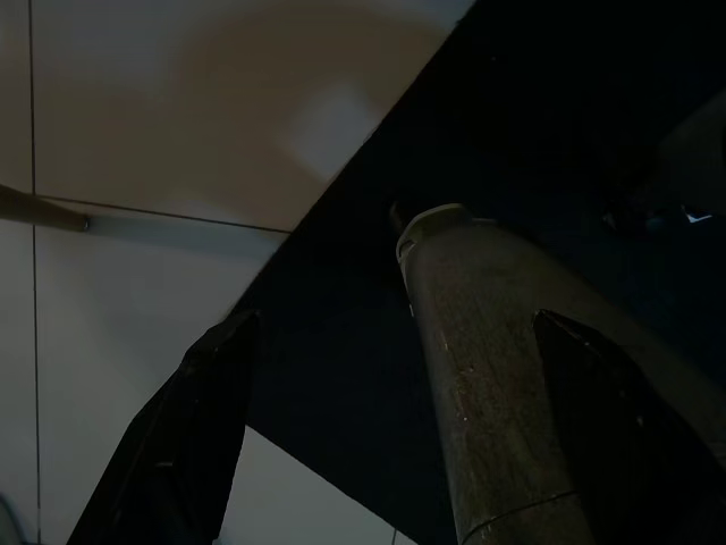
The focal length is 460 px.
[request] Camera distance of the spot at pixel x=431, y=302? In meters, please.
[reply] It's roughly 0.167 meters from the lens.
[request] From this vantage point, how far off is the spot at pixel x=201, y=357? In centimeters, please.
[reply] The spot at pixel x=201, y=357 sits about 8.3 centimeters away.
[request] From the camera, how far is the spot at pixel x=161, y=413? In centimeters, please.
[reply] About 7.3 centimeters from the camera.
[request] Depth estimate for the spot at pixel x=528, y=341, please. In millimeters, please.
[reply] Approximately 122 millimeters.
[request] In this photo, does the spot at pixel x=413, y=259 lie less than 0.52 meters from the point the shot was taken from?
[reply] Yes
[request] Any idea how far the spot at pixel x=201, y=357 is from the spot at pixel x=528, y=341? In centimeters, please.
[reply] About 8.4 centimeters, straight-line.
